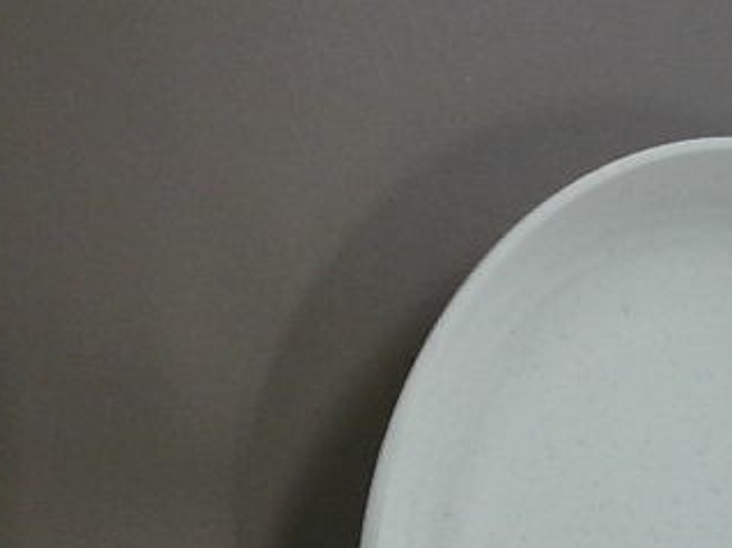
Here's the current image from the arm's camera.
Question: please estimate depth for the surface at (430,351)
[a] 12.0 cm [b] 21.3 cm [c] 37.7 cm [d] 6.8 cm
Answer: [b] 21.3 cm

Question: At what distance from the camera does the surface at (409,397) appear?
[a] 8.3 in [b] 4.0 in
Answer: [a] 8.3 in

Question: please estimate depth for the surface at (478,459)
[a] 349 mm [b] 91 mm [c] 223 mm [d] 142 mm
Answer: [c] 223 mm

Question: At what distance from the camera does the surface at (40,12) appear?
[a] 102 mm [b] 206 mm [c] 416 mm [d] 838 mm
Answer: [b] 206 mm

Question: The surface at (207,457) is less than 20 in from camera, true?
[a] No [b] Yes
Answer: [b] Yes

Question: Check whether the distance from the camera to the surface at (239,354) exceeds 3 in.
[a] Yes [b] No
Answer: [a] Yes

